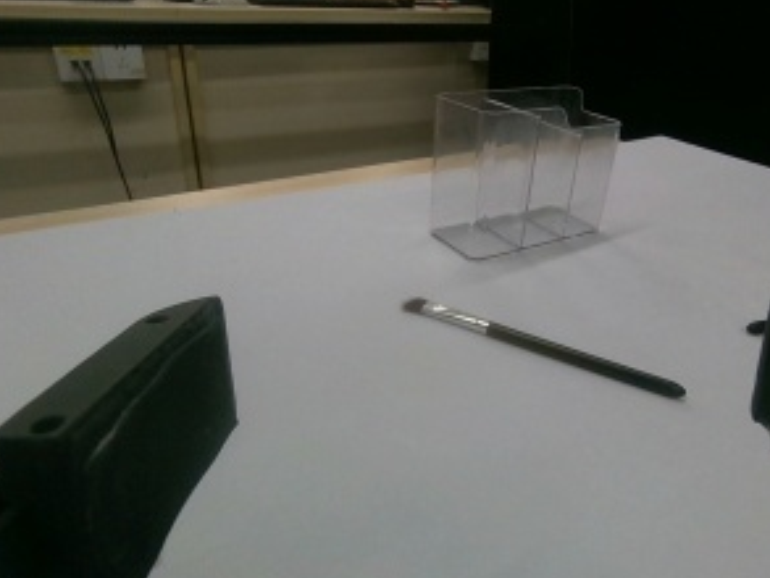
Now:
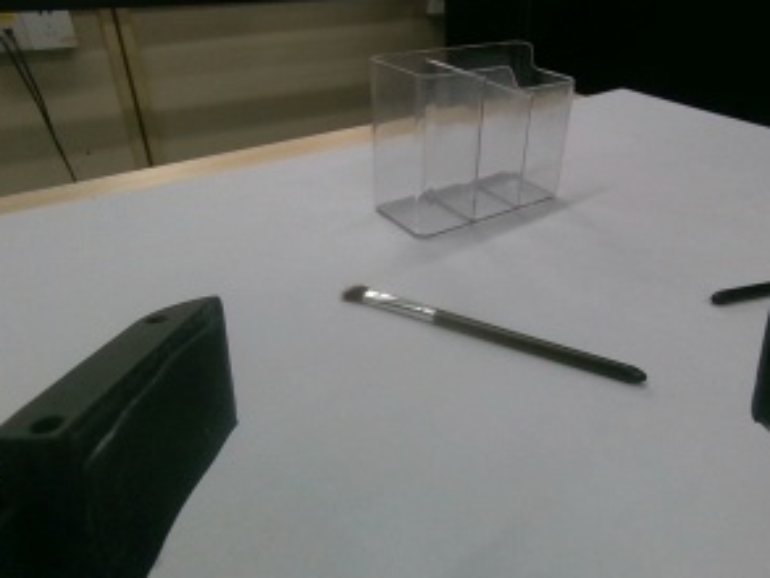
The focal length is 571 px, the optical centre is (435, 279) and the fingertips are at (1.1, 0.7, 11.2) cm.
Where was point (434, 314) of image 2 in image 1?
[487, 326]
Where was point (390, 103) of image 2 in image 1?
[451, 138]
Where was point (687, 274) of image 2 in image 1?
[723, 305]
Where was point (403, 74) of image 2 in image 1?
[467, 111]
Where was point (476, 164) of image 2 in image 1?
[527, 197]
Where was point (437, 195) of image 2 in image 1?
[489, 224]
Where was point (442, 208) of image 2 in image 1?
[493, 235]
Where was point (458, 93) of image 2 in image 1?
[515, 130]
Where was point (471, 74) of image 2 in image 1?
[528, 114]
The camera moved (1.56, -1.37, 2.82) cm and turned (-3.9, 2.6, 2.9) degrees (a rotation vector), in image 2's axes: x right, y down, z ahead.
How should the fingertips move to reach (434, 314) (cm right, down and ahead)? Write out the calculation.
Match in image 1: (487, 326)
Lens distortion: small
With the camera's turn undone = (487, 326) rotated by (3.9, -2.6, -2.9) degrees = (462, 285)
Parallax in y = 285 - 314 = -29 px
Pixels from centre = 285 - 279 = 6 px
Depth = (focal length * move down - pixels from centre * move ahead) / parallax = (571 * (-1.37) - 6 * 2.82) / (-29) = (-782.27 - 16.92) / (-29) = -799.19 / (-29) = 27.6 cm
Right of the camera = (x - centre x) * depth / focal length = (434 - 435) * 27.6 / 571 = 0.0 cm
Down from the camera = (y - centre y) * depth / focal length = (314 - 279) * 27.6 / 571 = 1.7 cm
Offset = (right, down, depth) - fingertips = (0.0, 1.7, 27.6) - (1.1, 0.7, 11.2) = (-1.1, 1.0, 16.4) cm
Between the fingers? no
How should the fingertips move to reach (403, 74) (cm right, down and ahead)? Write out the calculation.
Match in image 1: (467, 111)
Lens distortion: small
With the camera's turn undone = (467, 111) rotated by (3.9, -2.6, -2.9) degrees = (432, 67)
Parallax in x = 432 - 403 = 29 px
Pixels from centre = 432 - 435 = -3 px
Depth = (focal length * move right - pixels from centre * move ahead) / parallax = (571 * 1.56 - (-3) * 2.82) / 29 = (890.76 - (-8.46)) / 29 = 899.22 / 29 = 31.0 cm
Right of the camera = (x - centre x) * depth / focal length = (403 - 435) * 31.0 / 571 = -1.7 cm
Down from the camera = (y - centre y) * depth / focal length = (74 - 279) * 31.0 / 571 = -11.1 cm
Offset = (right, down, depth) - fingertips = (-1.7, -11.1, 31.0) - (1.1, 0.7, 11.2) = (-2.8, -11.8, 19.8) cm
Between the fingers? no
